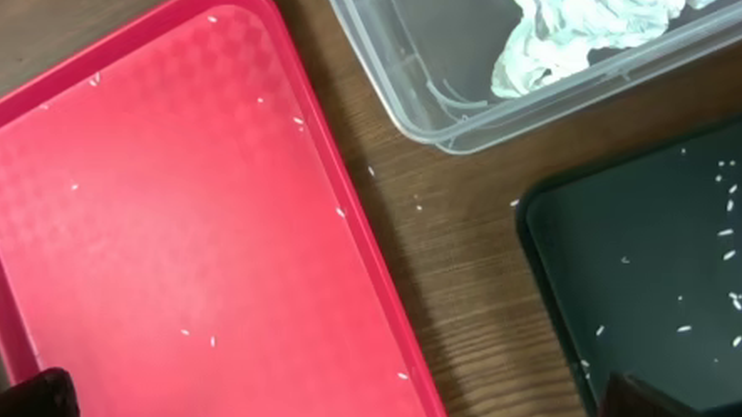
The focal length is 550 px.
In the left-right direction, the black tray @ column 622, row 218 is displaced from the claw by 0.17 m right.
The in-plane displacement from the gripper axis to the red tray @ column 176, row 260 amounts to 0.12 m left and 0.13 m down.
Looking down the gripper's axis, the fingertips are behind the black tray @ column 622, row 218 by 0.21 m.
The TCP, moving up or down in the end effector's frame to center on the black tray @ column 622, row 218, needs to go 0.07 m down.
